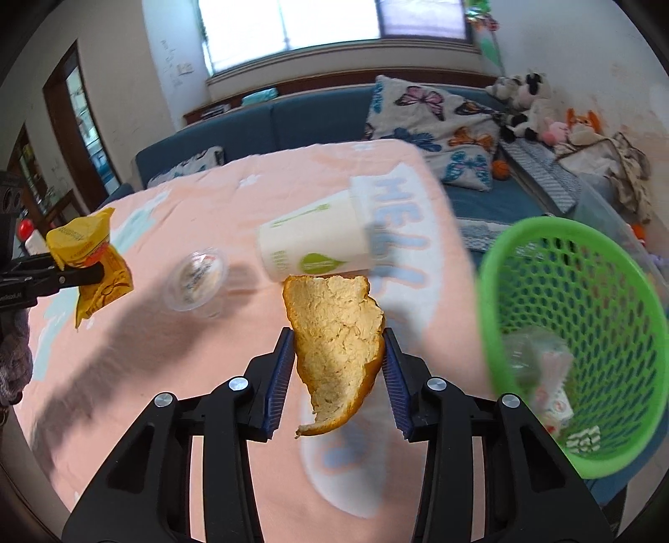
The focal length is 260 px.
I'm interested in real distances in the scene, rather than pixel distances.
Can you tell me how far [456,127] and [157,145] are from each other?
1643 millimetres

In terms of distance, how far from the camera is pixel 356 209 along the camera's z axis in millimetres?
185

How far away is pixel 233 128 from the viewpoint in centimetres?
110.5

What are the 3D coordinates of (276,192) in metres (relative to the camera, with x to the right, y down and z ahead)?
(-0.089, -0.112, 0.358)

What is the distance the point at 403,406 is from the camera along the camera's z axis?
75mm

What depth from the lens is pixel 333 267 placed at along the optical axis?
0.198 meters

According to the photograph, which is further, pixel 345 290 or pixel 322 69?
pixel 322 69

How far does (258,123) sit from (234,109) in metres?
0.293

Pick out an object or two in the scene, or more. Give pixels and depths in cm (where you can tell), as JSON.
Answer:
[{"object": "clear plastic lid", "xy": [197, 278]}, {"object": "white paper cup", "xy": [314, 247], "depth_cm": 18.9}, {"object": "clear bottle", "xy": [531, 351]}, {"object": "green mesh basket", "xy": [586, 326]}]

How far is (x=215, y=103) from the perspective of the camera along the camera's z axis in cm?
125.1

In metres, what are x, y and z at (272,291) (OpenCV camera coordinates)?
(-0.058, 0.020, 0.224)

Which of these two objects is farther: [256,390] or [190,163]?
[190,163]

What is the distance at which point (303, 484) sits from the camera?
11.2cm

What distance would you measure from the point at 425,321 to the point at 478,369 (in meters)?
0.054

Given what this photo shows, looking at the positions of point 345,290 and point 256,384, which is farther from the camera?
point 345,290

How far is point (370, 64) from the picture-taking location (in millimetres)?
1344

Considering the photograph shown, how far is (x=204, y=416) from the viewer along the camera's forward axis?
0.208 feet

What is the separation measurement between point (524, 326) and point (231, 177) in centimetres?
56.9
